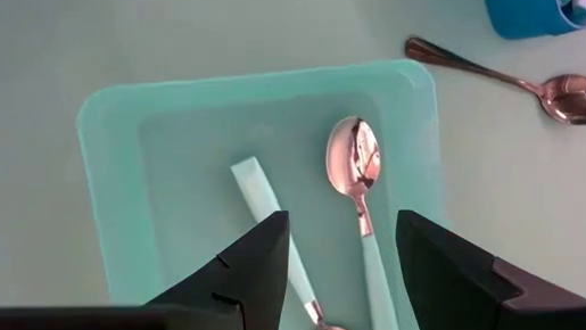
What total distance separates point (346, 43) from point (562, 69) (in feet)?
0.580

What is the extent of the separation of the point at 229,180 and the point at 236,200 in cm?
1.5

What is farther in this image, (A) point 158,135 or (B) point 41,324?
(A) point 158,135

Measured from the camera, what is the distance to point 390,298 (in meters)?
0.271

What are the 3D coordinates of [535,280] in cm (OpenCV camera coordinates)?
(4.4, 2.1, 6.4)

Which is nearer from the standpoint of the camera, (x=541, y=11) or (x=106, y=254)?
(x=541, y=11)

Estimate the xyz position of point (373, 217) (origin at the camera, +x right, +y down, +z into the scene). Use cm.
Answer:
(6.0, 3.9, 27.0)

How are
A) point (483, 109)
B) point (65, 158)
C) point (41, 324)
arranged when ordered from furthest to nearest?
point (483, 109) → point (65, 158) → point (41, 324)

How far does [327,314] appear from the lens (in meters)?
0.270

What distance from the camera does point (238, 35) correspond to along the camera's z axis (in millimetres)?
253

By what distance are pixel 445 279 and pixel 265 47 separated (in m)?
0.214

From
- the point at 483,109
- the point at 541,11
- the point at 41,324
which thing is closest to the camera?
the point at 41,324

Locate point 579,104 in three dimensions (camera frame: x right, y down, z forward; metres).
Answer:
(0.216, -0.046, 0.264)

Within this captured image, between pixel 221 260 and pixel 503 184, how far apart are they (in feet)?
0.894

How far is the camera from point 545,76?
278 mm

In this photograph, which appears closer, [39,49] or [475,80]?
[39,49]

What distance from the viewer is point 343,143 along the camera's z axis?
23.6 cm

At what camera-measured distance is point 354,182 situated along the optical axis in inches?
9.64

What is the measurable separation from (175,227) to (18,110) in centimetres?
12.1

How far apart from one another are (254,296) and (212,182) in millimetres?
200

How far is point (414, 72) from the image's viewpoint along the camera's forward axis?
0.266 metres

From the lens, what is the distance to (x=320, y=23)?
0.258 metres

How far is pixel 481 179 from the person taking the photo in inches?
10.92
